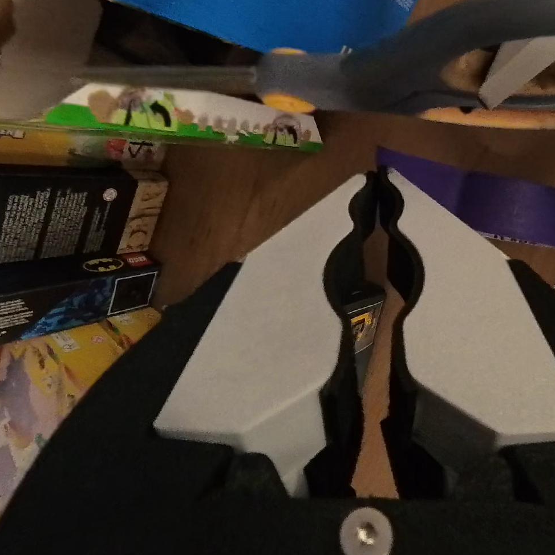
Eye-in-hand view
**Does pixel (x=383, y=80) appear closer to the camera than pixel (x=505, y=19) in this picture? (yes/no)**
no

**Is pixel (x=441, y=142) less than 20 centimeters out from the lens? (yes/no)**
no

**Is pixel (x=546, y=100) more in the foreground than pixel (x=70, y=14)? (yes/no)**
yes

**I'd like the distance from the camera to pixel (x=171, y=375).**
~8.1 centimeters

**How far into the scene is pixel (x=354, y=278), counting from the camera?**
~10.9 centimeters

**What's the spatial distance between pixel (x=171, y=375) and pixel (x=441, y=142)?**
~24.8 centimeters

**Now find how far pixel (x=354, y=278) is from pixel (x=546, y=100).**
~7.3 centimeters

